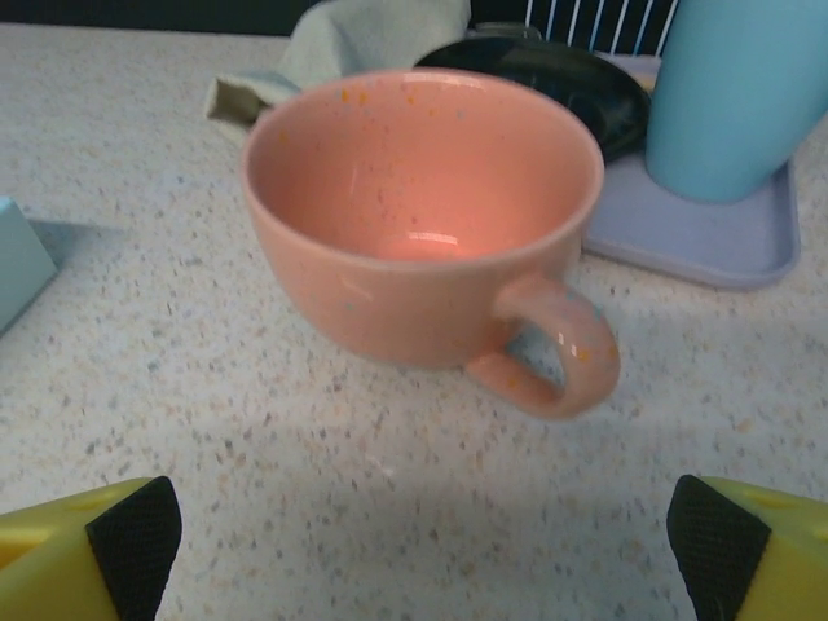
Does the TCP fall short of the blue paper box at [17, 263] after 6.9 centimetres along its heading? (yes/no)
yes

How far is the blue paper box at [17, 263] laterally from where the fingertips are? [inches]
left by 6.7 inches

